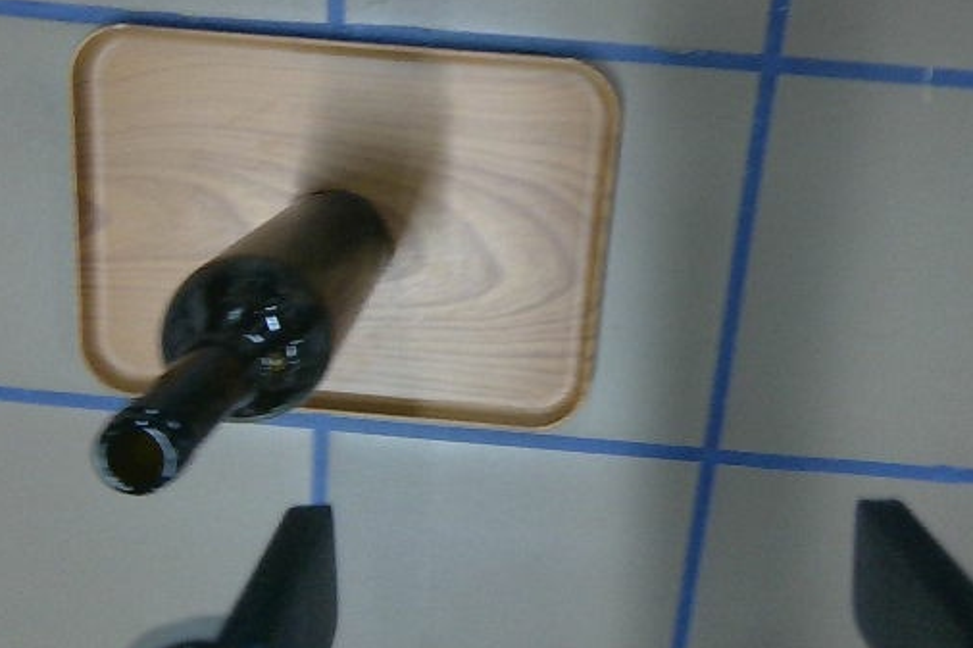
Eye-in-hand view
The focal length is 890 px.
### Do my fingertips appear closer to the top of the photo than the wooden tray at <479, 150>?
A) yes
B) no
B) no

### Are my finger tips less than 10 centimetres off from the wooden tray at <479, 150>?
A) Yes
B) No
B) No

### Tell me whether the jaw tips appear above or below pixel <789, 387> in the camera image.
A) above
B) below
B) below

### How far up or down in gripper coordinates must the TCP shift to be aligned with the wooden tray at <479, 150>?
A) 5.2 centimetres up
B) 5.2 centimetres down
A) 5.2 centimetres up

